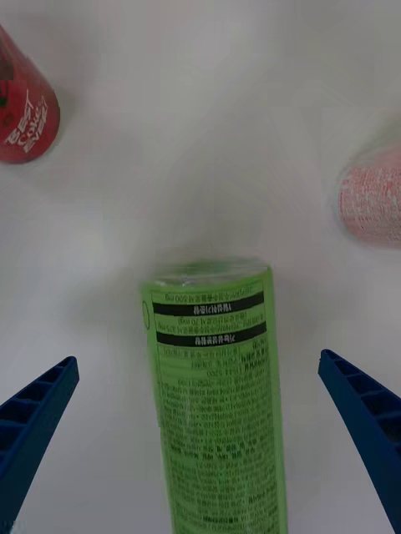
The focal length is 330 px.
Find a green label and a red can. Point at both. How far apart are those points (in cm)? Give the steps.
Green label: at (217, 384), depth: about 13.4 cm
Red can: at (26, 108), depth: about 13.1 cm
Difference in the image plane: about 13.6 cm
Depth difference = 13.4 - 13.1 = 0.3 cm
Total distance = sqrt(difference in the image plane^2 + depth difference^2) = sqrt(13.6^2 + 0.3^2) = 13.6 cm
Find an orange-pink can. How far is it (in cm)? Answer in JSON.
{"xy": [376, 205], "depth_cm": 14.9}
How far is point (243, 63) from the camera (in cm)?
17.6
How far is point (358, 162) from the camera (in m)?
0.184
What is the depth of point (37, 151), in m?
0.162
